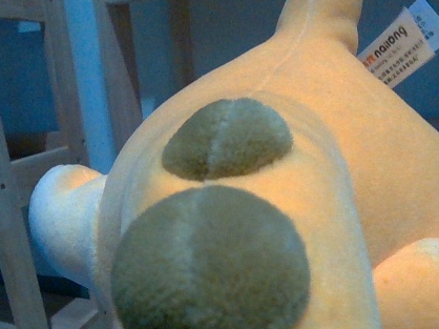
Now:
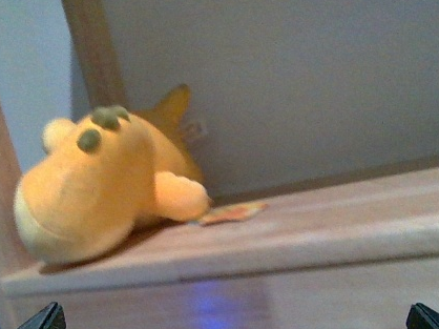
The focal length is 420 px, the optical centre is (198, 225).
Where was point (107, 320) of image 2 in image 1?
out of view
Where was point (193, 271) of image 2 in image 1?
out of view
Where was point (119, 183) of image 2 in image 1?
out of view
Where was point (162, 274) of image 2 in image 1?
out of view
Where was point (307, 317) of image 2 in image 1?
out of view
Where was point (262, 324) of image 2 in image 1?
out of view
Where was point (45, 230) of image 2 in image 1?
out of view
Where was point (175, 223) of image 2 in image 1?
out of view
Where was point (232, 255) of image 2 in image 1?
out of view
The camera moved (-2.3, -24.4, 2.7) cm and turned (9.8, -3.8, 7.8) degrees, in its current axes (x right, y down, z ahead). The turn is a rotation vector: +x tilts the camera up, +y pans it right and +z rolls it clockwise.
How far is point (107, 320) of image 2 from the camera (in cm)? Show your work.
Same point in image 1: out of view, so can't triangulate
Estimated depth ≈ 34.9 cm
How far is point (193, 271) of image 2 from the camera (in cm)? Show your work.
Same point in image 1: out of view, so can't triangulate
Estimated depth ≈ 30.5 cm
